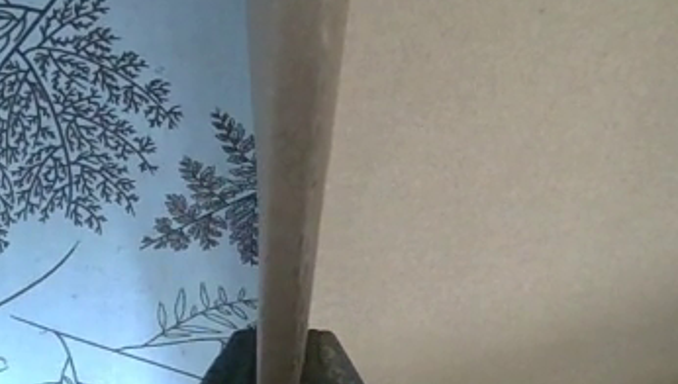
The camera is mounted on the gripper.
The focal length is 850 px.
What's the distance from my viewpoint to the spot at column 673, row 191?
19.4cm
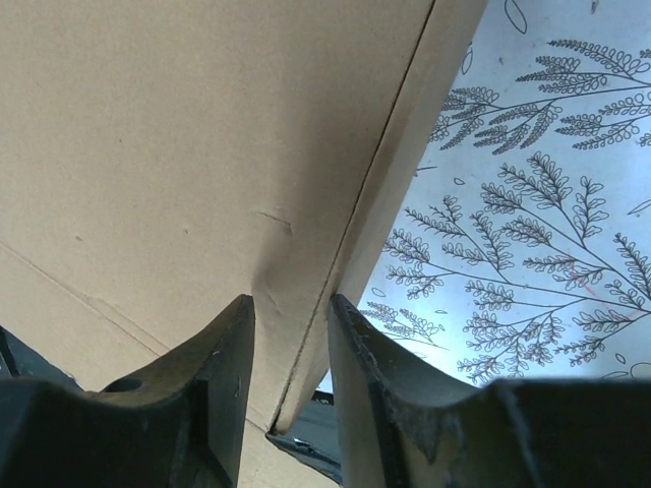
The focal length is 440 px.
What's the distance from my viewpoint to the spot at column 178, row 326?
17.5cm
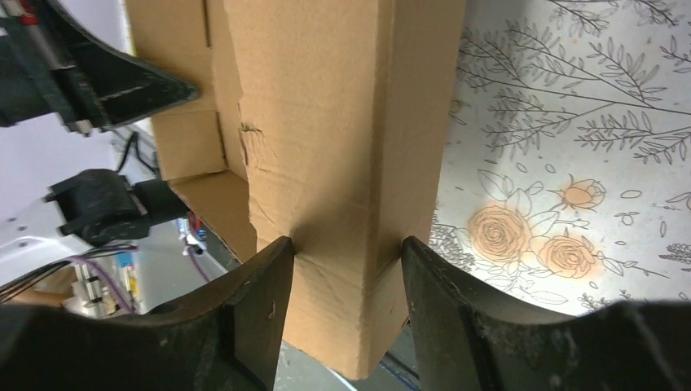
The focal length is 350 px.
What's the distance from my viewpoint to the spot at column 121, row 21?
58.5cm
